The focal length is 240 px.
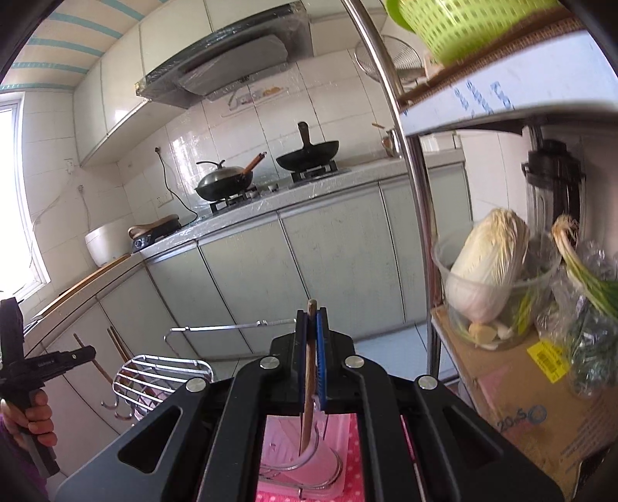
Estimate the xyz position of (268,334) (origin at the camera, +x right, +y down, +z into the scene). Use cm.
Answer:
(-20.7, 39.3, 112.1)

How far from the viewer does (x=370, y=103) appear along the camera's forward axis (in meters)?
1.173

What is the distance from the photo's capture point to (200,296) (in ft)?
3.489

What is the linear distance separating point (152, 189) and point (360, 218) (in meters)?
1.518

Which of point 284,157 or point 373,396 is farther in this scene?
point 284,157

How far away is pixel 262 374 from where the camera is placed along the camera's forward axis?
0.072 m

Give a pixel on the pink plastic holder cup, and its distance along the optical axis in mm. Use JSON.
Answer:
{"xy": [309, 460], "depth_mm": 142}

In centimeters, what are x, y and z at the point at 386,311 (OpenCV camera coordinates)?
(34.7, 25.4, 102.5)

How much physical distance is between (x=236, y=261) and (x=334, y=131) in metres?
0.924

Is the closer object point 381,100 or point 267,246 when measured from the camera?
point 267,246

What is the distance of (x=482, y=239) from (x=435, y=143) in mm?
650

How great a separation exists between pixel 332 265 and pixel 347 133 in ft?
2.701

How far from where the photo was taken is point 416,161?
0.361 m

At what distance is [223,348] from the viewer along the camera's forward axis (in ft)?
3.928

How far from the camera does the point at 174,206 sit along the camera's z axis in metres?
1.481

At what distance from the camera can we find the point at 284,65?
43.05 inches

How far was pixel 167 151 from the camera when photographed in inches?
52.71

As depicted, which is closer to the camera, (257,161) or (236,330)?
(257,161)
